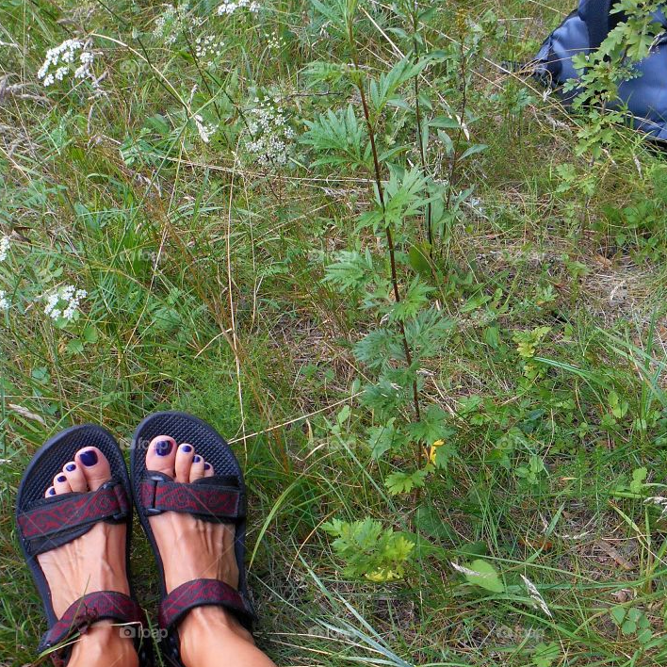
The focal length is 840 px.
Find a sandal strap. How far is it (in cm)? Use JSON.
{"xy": [72, 516], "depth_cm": 70.8}
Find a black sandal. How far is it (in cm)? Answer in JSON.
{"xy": [194, 502], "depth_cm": 72.1}
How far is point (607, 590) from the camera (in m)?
0.662
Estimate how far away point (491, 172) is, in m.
0.924
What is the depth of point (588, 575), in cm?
67.5
